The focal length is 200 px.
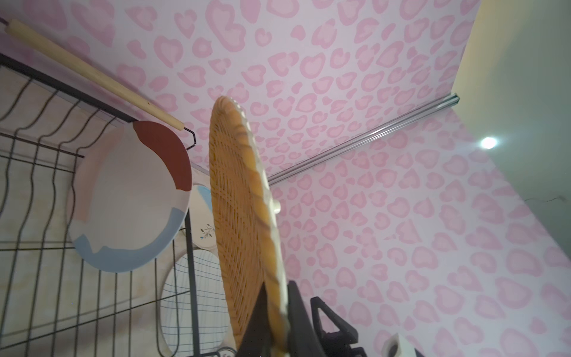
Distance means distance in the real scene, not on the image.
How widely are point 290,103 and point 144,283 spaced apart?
59.2 centimetres

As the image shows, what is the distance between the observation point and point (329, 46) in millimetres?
522

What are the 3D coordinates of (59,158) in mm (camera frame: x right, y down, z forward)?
(-419, -36, 383)

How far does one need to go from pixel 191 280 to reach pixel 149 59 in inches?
17.90

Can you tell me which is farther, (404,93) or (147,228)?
(404,93)

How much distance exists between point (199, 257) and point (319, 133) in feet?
1.944

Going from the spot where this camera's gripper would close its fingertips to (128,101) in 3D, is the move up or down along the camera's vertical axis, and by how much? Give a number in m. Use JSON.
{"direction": "up", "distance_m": 0.178}

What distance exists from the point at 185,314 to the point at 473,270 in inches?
33.13

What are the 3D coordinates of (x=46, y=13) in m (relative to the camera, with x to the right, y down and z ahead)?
(-0.405, -0.271, 0.348)

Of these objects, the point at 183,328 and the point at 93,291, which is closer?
the point at 93,291

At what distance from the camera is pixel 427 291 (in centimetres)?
63.4

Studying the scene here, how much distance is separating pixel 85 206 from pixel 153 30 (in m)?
0.345

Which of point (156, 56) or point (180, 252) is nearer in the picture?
point (156, 56)

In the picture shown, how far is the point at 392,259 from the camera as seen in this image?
698 millimetres

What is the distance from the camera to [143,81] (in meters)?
0.480

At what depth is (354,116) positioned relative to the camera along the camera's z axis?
755 millimetres

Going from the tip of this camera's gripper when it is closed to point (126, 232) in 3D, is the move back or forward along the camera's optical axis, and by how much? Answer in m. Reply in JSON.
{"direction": "forward", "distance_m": 0.251}

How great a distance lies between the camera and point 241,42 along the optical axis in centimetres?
46.4

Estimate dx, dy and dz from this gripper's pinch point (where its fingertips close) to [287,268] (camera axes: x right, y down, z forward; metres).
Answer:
(0.041, 0.303, 0.745)

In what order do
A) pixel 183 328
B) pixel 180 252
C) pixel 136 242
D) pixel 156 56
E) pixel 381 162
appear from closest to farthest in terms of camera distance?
1. pixel 136 242
2. pixel 156 56
3. pixel 183 328
4. pixel 180 252
5. pixel 381 162

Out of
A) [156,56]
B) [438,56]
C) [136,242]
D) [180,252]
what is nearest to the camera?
[136,242]

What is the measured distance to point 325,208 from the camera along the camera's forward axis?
85.1cm

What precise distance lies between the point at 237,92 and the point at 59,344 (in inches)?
22.86

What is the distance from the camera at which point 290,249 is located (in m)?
0.860

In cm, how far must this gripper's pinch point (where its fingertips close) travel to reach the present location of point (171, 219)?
29.7

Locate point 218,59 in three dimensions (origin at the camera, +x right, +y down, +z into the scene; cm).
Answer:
(-14.4, -26.9, 48.3)

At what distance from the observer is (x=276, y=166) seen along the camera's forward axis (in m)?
0.915
